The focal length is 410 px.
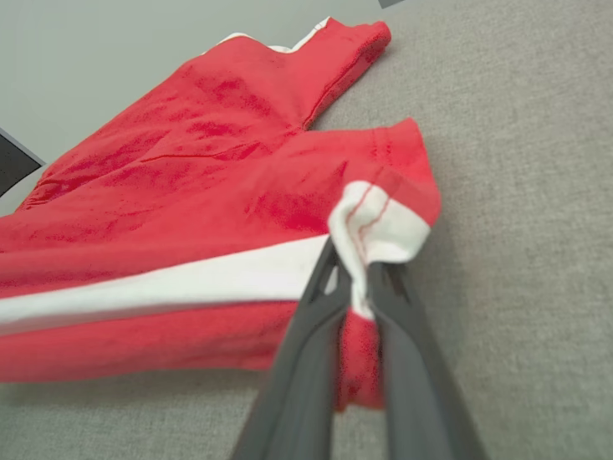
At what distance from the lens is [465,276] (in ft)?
0.438

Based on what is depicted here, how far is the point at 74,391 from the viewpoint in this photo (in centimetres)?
21.2

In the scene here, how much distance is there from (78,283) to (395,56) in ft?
0.693

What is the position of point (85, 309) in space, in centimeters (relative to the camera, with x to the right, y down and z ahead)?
(-8.8, 3.1, 17.9)

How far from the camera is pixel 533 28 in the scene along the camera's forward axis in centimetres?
19.6

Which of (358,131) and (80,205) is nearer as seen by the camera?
(358,131)

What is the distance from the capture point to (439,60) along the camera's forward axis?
0.221 metres

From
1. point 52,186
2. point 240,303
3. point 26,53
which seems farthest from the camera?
point 26,53

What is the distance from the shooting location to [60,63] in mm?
872

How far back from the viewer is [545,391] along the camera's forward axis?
103 millimetres

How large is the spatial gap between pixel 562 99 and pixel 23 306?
0.795 feet

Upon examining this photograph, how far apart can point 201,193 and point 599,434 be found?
20.7 centimetres

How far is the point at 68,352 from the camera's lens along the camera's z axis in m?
0.176

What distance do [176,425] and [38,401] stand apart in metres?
0.102

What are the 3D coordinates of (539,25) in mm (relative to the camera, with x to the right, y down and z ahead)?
(121, -107, 195)

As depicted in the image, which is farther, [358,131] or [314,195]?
[358,131]

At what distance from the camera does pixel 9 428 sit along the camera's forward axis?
0.736 ft

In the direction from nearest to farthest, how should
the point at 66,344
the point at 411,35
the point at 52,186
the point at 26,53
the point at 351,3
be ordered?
the point at 66,344
the point at 411,35
the point at 52,186
the point at 351,3
the point at 26,53

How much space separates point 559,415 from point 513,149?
9.9 cm

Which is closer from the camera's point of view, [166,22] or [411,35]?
[411,35]

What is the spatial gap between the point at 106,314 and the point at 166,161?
117 mm

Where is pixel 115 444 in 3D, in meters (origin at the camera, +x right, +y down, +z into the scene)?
(-0.076, 0.086, 0.178)

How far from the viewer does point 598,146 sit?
13.5 centimetres
